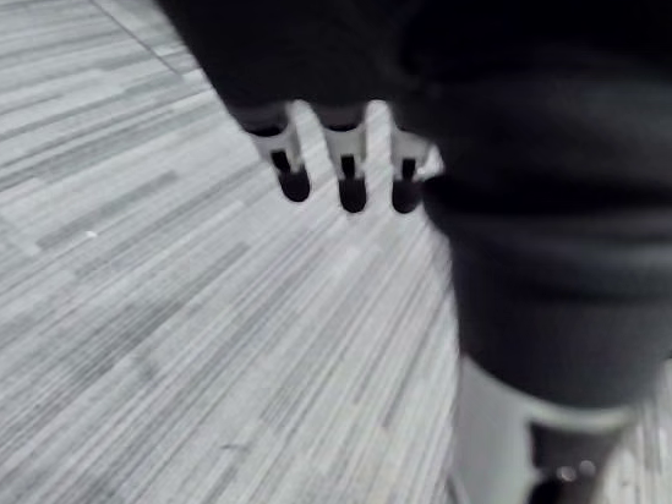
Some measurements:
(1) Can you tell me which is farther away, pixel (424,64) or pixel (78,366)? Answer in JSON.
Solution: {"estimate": "pixel (78,366)"}
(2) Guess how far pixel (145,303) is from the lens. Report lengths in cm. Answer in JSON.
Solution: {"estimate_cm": 48.1}
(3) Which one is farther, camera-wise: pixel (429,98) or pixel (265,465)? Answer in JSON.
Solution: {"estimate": "pixel (265,465)"}
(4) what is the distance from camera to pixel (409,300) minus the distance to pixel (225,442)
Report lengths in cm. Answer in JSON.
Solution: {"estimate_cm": 23.2}
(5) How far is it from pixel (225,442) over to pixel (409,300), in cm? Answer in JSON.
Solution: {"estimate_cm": 37.8}
